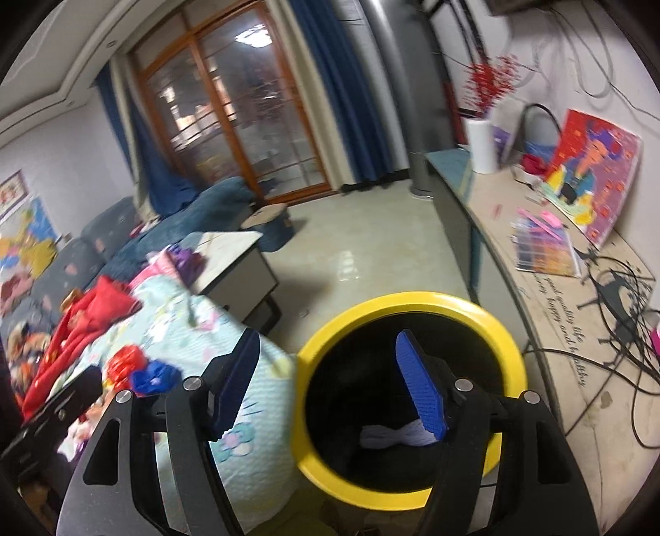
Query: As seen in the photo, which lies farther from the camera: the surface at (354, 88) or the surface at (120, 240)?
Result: The surface at (120, 240)
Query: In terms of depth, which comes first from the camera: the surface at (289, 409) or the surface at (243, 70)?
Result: The surface at (289, 409)
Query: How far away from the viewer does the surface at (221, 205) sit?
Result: Approximately 1.94m
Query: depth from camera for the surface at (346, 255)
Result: Approximately 1.43m
